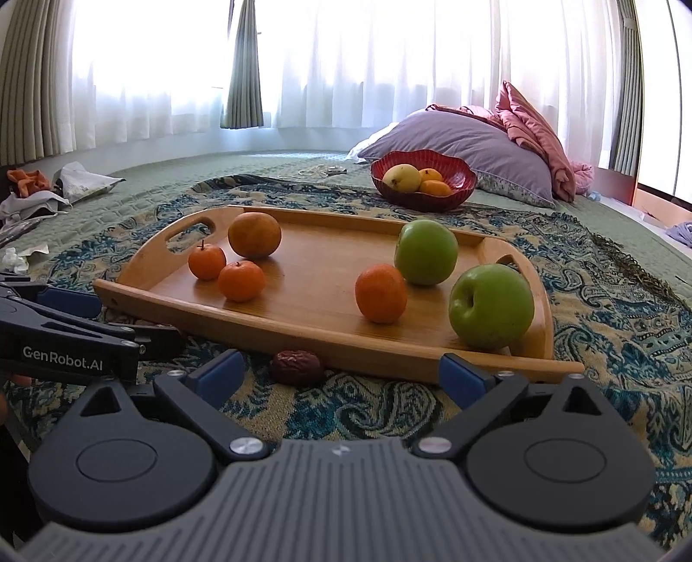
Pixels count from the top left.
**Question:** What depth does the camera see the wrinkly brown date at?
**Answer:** roughly 17.2 centimeters

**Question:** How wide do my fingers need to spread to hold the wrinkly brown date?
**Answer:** roughly 2.1 centimeters

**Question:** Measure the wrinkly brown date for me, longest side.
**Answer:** roughly 3.3 centimeters

